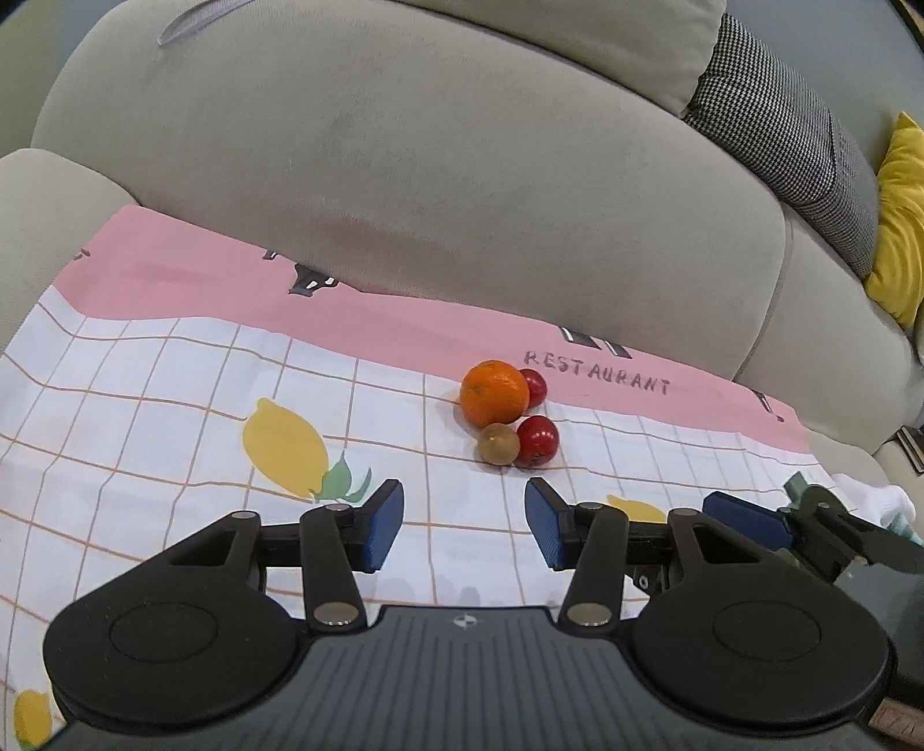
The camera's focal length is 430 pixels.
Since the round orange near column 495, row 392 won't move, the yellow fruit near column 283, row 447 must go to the right in the image to meet it.
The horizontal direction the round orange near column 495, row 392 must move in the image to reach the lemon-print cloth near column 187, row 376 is left.
